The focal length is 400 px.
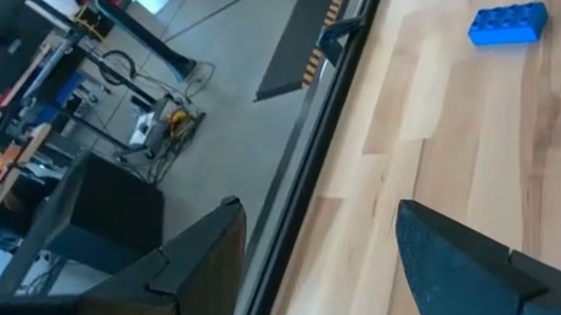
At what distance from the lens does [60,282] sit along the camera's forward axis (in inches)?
104.14

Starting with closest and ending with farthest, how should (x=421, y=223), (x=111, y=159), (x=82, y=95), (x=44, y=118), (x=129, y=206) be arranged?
1. (x=421, y=223)
2. (x=129, y=206)
3. (x=44, y=118)
4. (x=111, y=159)
5. (x=82, y=95)

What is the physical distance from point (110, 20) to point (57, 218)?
1.818 m

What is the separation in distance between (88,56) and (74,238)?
1.548 m

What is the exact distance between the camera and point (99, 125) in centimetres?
352.0

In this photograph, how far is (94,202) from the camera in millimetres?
2135

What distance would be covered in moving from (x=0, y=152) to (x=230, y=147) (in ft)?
5.279

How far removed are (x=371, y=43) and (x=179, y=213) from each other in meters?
2.062

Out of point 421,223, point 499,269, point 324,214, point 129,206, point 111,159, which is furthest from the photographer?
point 111,159

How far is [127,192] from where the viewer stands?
238.4 centimetres

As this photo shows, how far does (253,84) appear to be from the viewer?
8.590 feet

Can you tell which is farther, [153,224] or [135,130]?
[135,130]

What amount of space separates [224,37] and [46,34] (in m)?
1.383

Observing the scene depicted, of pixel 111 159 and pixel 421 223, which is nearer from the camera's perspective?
pixel 421 223

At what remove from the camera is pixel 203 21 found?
4.098 meters

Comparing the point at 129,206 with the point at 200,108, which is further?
the point at 200,108

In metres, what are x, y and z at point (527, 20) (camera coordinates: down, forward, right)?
(-0.128, 0.357, 0.230)

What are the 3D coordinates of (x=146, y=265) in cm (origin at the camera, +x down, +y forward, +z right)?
(1.9, 6.8, -2.3)

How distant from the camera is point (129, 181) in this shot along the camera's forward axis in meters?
2.471

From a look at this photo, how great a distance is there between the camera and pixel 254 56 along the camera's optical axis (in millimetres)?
2834

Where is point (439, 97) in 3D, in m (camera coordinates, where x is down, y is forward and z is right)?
(-0.063, 0.409, 0.168)

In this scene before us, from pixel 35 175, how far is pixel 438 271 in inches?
110.59

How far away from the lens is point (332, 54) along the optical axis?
0.580 m
